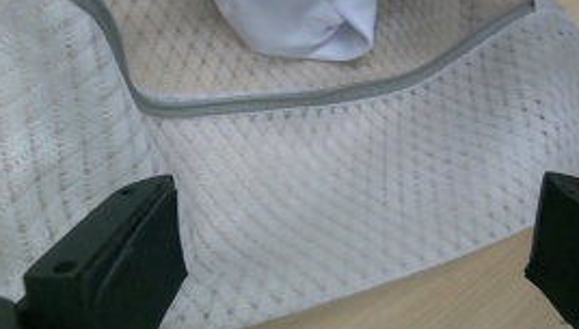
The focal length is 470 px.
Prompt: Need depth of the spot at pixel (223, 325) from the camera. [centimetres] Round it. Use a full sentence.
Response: The spot at pixel (223, 325) appears at a camera distance of 14 cm.

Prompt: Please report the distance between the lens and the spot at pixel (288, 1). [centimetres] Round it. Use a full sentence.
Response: Along the camera's viewing axis, the spot at pixel (288, 1) is 17 cm out.

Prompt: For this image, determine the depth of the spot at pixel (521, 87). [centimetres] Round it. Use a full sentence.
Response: The spot at pixel (521, 87) appears at a camera distance of 19 cm.

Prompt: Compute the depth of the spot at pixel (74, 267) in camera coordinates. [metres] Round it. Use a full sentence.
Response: The camera is separated from the spot at pixel (74, 267) by 0.07 m.

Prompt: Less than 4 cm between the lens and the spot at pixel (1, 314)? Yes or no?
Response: No

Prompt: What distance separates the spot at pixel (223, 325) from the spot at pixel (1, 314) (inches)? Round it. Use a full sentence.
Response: The spot at pixel (223, 325) and the spot at pixel (1, 314) sit about 3 in from each other.

